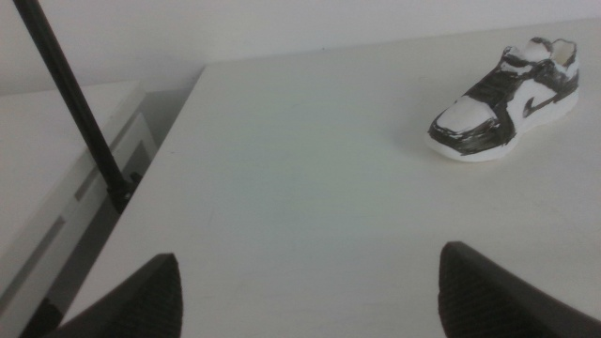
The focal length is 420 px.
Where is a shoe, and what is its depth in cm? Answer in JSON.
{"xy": [504, 101], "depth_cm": 34.9}
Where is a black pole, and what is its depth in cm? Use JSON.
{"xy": [76, 103], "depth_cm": 42.6}
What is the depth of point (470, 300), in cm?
10.1
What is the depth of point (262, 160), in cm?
41.9
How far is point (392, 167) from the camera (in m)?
0.38
